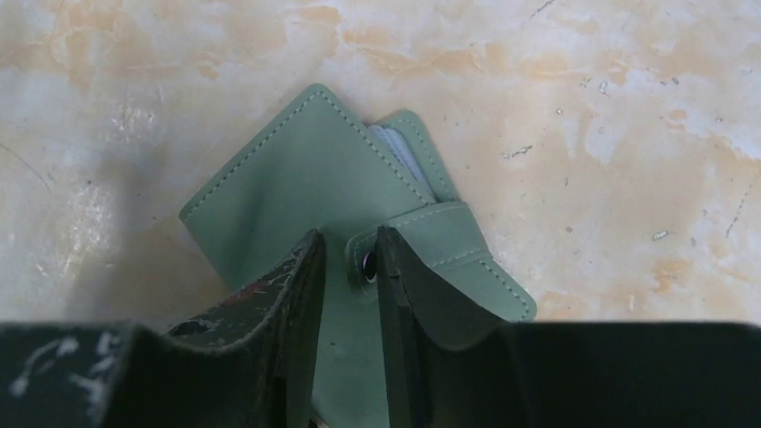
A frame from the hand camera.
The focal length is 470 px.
> How far left or right should I steer the arm to line up with the sage-green card holder at (340, 177)?
0.3 cm left.
> Tool tip moves 3.6 cm along its heading. Still short of the sage-green card holder at (340, 177) afterwards? Yes or no?
No.
